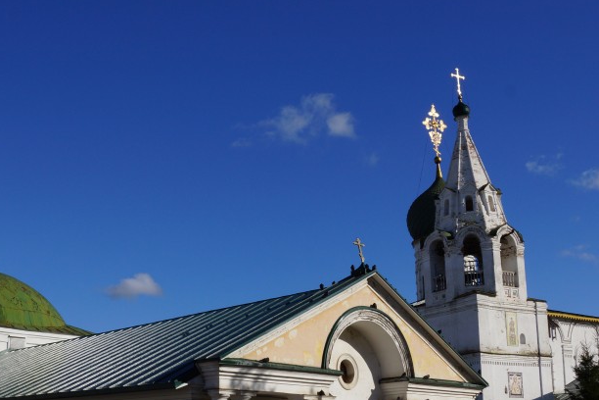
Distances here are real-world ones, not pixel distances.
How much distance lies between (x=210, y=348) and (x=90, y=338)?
9680 millimetres

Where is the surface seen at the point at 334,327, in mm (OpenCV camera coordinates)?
(841, 3107, 20786)

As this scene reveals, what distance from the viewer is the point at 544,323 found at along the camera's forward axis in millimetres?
50617

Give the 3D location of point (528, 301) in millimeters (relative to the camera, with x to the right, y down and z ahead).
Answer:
(13010, 5827, 49697)

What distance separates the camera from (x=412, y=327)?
23.4 m

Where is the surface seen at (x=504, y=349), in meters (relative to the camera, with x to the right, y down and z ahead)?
(11.41, 8.36, 48.27)

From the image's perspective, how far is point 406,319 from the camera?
23283mm

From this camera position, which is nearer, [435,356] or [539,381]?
[435,356]

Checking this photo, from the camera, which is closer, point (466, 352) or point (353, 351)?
point (353, 351)

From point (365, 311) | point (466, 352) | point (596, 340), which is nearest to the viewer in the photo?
point (365, 311)

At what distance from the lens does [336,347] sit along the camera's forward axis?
2198 cm

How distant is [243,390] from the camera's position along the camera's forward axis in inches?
711

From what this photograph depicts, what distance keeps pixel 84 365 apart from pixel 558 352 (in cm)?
4095

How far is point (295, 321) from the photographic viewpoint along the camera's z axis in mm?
19695

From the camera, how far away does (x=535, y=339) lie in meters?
49.9

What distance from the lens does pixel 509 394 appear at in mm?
47601

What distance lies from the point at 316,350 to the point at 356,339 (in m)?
3.03

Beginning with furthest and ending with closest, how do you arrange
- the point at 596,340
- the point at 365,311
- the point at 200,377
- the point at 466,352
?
the point at 596,340 → the point at 466,352 → the point at 365,311 → the point at 200,377

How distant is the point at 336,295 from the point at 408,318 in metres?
3.20

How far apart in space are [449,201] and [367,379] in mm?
29189

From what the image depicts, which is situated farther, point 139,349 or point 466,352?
point 466,352

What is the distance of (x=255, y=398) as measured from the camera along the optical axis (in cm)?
1958

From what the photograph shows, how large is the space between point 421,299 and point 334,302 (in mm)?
32789
